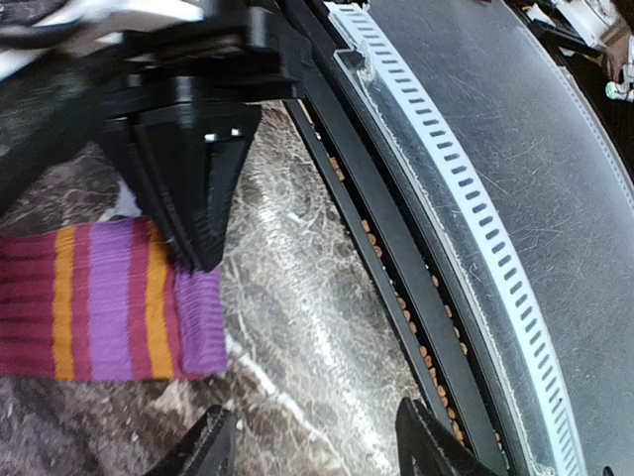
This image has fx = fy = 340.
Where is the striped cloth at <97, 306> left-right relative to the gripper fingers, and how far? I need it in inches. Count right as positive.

-4.1

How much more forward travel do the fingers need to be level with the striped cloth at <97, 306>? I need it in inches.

2.0

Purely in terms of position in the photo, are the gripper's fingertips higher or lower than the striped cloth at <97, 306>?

lower

